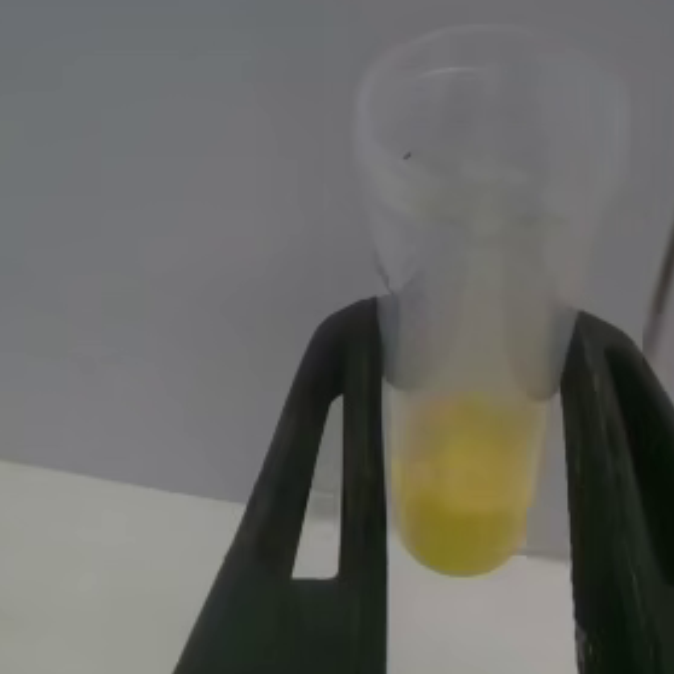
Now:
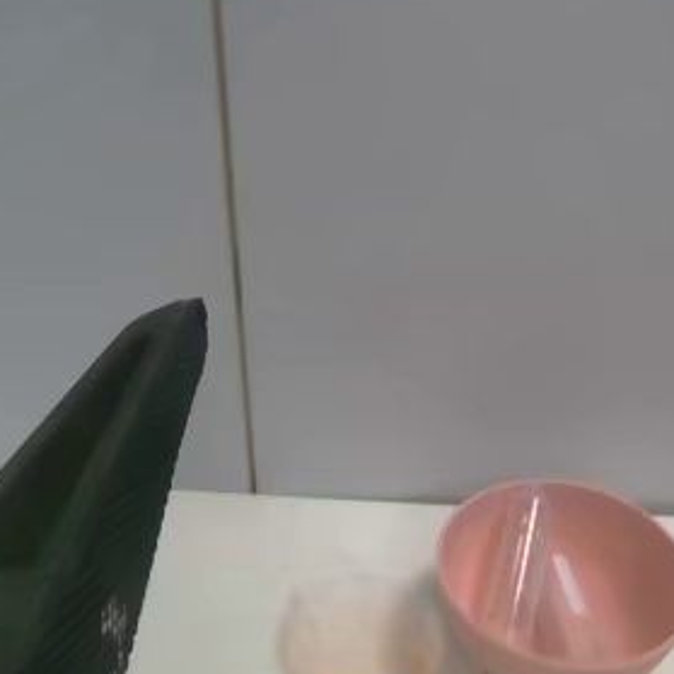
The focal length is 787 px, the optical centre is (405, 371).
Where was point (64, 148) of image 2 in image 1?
[442, 31]
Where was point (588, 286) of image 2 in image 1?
out of view
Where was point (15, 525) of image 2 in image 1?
on the gripper
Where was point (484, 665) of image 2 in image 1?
out of view
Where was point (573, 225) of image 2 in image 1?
out of view
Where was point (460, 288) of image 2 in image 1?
out of view
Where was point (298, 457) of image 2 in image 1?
out of view
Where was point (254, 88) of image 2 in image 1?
out of view
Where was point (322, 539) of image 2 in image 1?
out of view
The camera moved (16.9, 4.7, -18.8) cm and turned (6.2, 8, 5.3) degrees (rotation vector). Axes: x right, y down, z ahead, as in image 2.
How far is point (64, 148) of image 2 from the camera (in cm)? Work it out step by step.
Same point in image 1: (442, 31)
Lens distortion: small
With the camera's turn undone = (442, 31) rotated by (-6.2, -8, -5.3) degrees = (306, 129)
Parallax in x = 306 − 64 = 242 px
Pixels from centre = 306 − 405 = -99 px
Depth = (focal length × move right − pixels from centre × move ahead) ÷ parallax = (787 × 16.9 − (-99) × (-18.8)) ÷ 242 = (13300.3 − 1861.2) ÷ 242 = 11439.1 ÷ 242 = 47.3 cm
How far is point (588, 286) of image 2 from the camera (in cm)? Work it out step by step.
Same point in image 1: out of view, so can't triangulate
Estimated depth ≈ 50.4 cm
